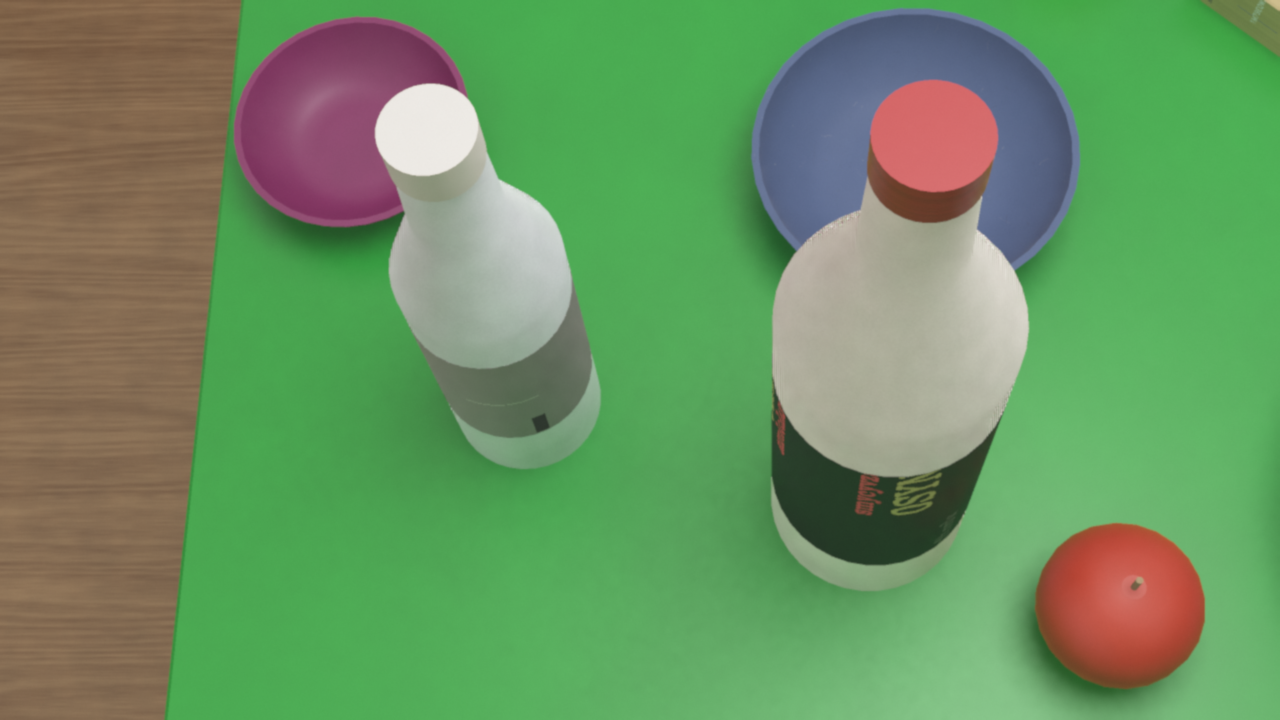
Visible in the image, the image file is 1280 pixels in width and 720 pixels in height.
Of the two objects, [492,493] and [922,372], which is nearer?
[922,372]

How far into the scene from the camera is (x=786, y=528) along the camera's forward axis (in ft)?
2.185

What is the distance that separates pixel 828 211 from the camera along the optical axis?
73.5cm

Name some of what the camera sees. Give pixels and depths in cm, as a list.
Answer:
- bottle [895, 351]: 48.2 cm

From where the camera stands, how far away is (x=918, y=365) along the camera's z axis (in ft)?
1.591

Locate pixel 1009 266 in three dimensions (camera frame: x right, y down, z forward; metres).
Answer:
(0.110, -0.028, 0.519)

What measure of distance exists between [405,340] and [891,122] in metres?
0.357

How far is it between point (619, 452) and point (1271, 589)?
0.850 ft

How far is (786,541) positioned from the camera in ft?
2.239

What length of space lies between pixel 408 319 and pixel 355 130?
0.203m

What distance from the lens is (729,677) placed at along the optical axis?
0.672 meters

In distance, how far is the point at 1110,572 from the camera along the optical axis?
62.1 centimetres

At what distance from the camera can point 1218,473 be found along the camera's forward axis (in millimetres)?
688

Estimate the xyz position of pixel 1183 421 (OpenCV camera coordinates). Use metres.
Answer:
(0.217, 0.025, 0.697)

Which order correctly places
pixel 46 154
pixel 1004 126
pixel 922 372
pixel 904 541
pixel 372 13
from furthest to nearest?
pixel 46 154
pixel 372 13
pixel 1004 126
pixel 904 541
pixel 922 372

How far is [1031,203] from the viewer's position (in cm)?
72.1

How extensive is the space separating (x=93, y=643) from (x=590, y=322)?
1028mm
